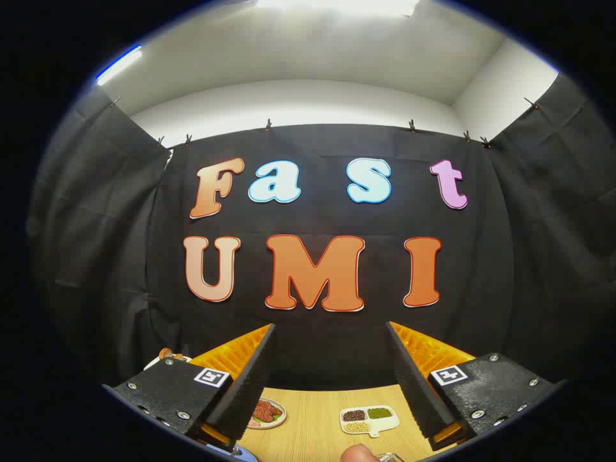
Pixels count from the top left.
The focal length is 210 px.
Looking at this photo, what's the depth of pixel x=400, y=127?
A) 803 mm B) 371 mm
A
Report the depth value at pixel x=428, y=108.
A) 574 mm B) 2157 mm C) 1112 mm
C
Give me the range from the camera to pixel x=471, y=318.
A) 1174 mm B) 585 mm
B
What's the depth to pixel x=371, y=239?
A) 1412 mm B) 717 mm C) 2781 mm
B
